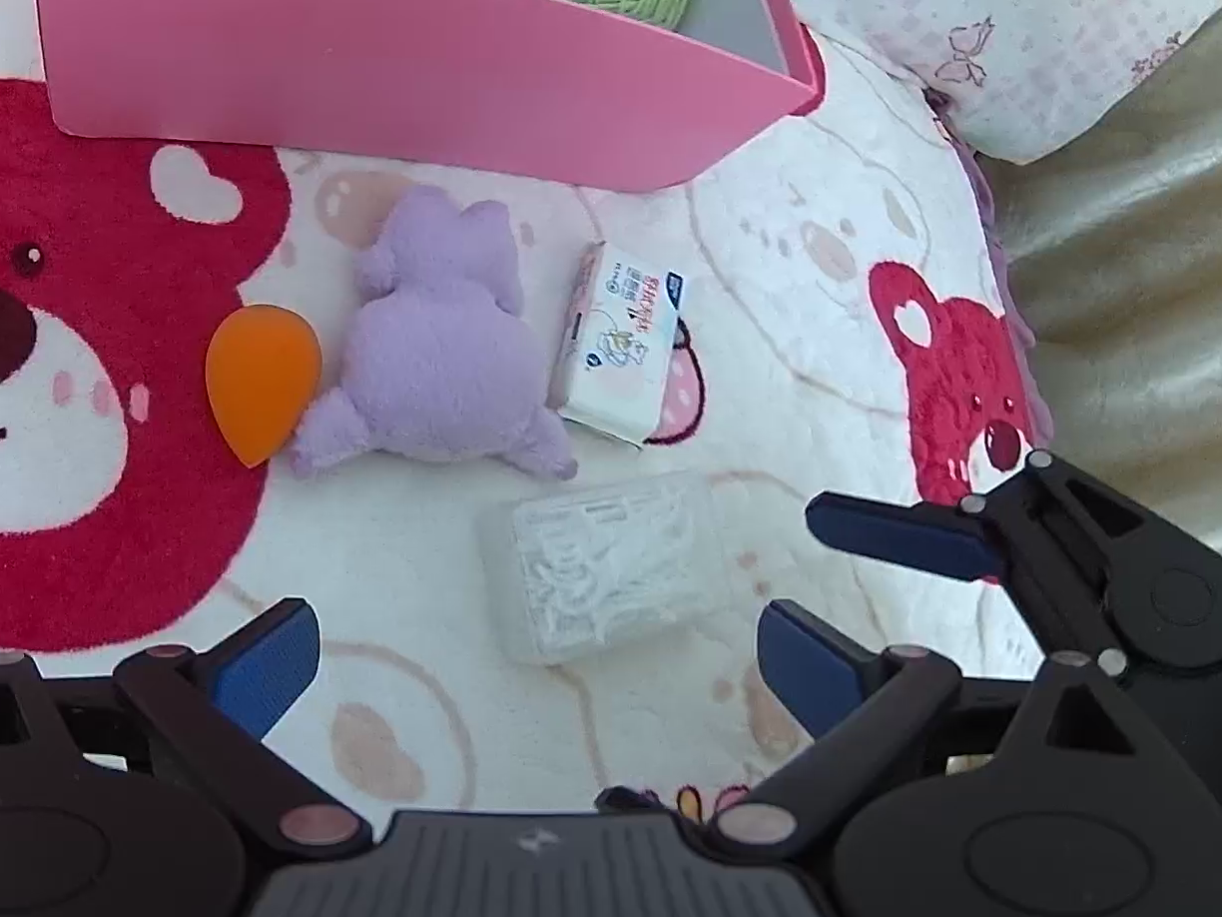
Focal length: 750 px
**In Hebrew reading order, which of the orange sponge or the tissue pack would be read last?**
The orange sponge.

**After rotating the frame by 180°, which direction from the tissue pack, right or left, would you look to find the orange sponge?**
Right.

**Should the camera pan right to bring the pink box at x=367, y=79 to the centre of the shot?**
No.

